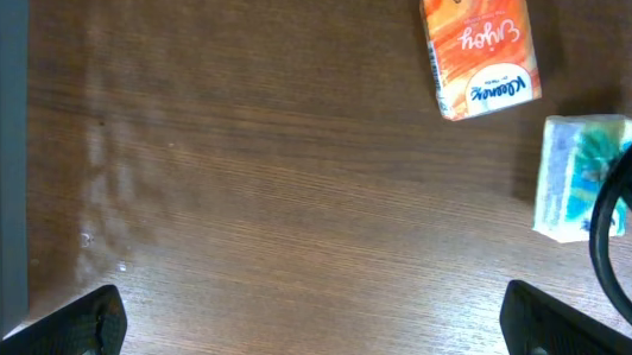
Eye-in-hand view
What's the depth to the surface at <213, 303>? Give it in m. Round it. Digits only.
Answer: 0.30
Does the surface at <356, 303> or the surface at <259, 42> sit farther from the camera?
Answer: surface at <356, 303>
For the log: distance between the surface at <485, 111> and the surface at <336, 172>? Give it in m. Round it. Digits only.
Answer: 0.10
